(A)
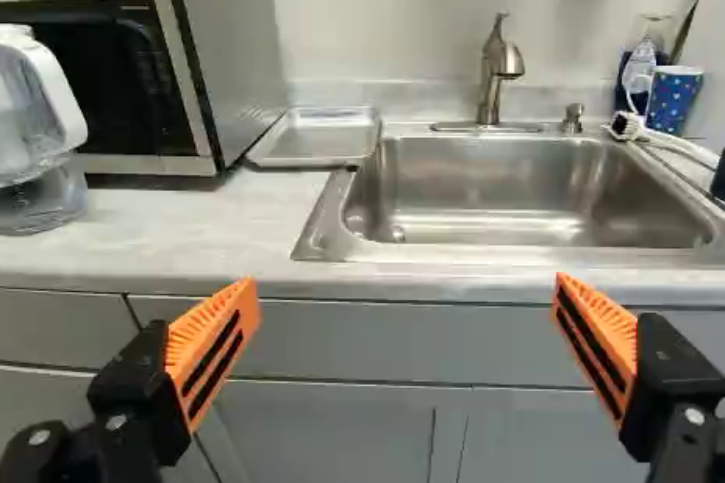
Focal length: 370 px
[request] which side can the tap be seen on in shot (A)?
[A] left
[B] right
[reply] B
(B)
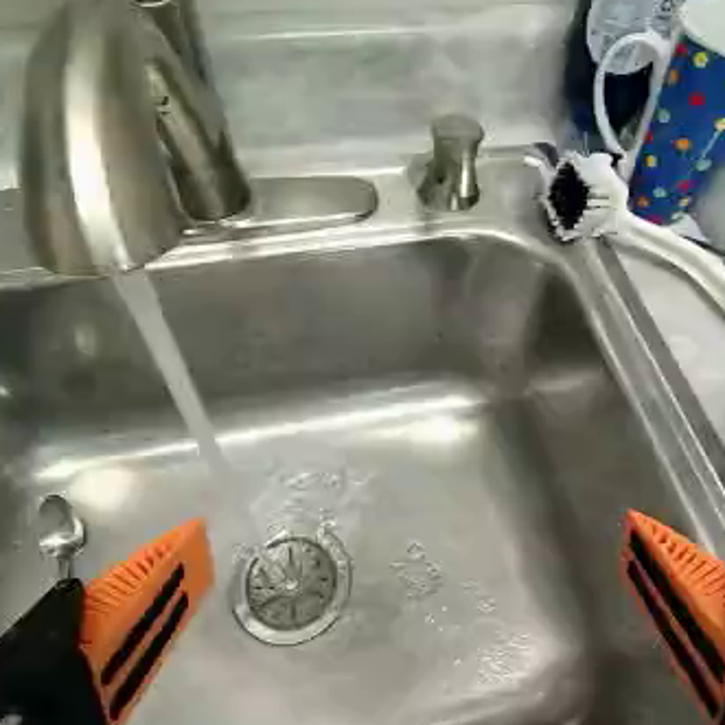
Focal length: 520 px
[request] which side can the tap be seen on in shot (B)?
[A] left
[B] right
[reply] A
